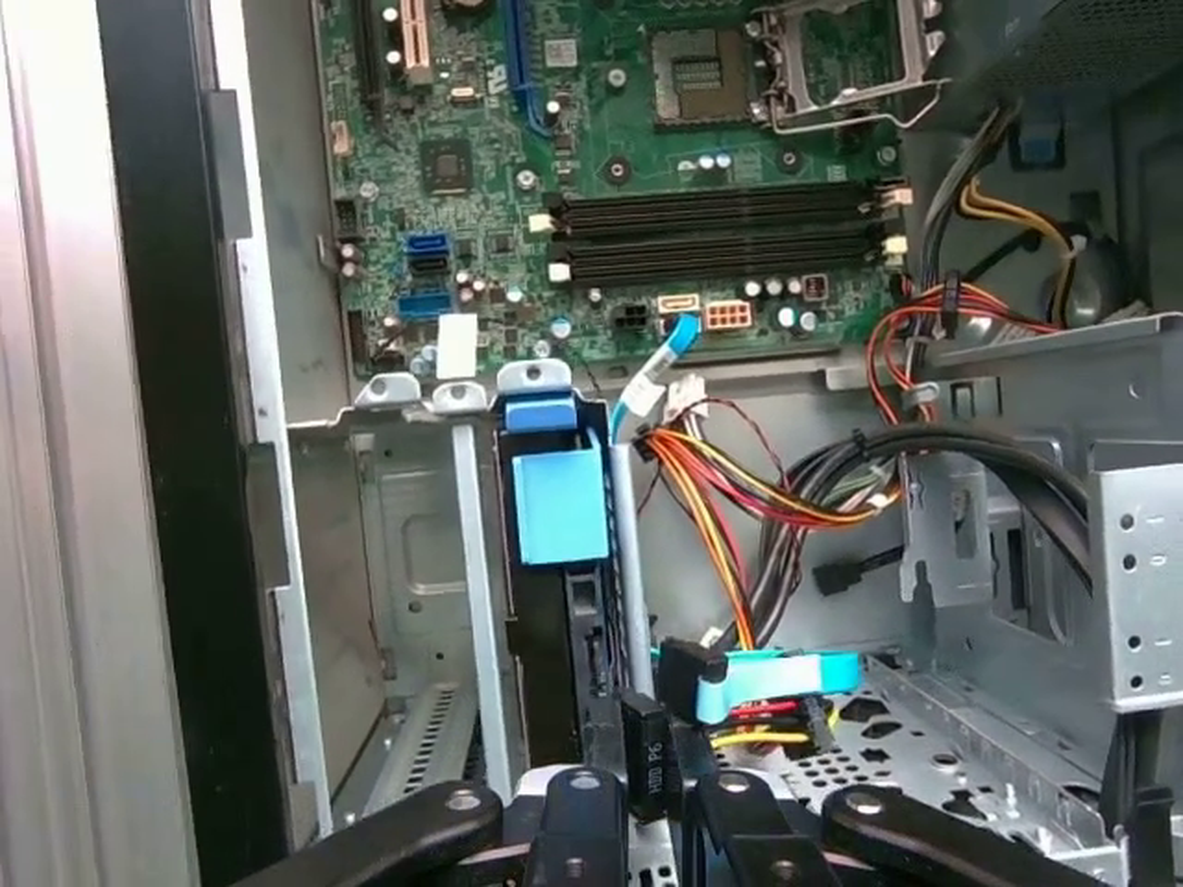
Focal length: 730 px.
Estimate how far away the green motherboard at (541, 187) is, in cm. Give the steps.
Physical span ≈ 22.9 cm
Endpoints: (333, 187), (878, 187)
Span in the image = 878 − 333 = 545 px
Depth = focal length × physical span / span in the image = 730 × 22.9 / 545 = 30.7 cm
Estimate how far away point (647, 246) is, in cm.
30.8
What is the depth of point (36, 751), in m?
0.322
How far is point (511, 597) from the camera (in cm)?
17.8
